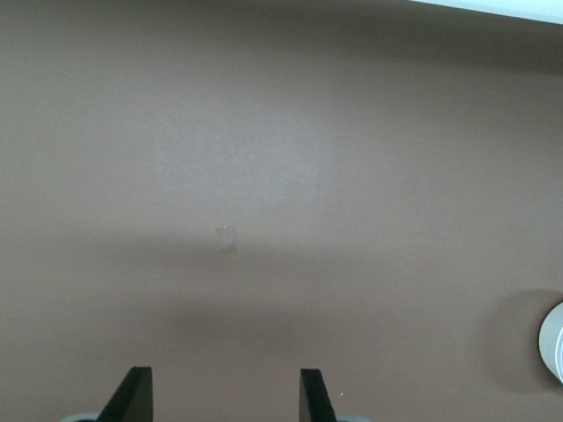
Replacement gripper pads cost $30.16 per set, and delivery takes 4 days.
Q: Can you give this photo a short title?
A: Gripper above a mostly bare surface
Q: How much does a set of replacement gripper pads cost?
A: $30.16
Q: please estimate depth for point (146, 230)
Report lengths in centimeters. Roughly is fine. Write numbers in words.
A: Forty-seven centimetres.
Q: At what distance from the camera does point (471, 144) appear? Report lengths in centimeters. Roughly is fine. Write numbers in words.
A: Forty-nine centimetres.
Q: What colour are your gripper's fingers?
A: Black
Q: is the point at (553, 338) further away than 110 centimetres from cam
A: No.
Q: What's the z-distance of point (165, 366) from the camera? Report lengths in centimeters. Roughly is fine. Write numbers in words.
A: Forty-eight centimetres.
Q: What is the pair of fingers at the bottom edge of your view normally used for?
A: They are used for grasping and holding objects.
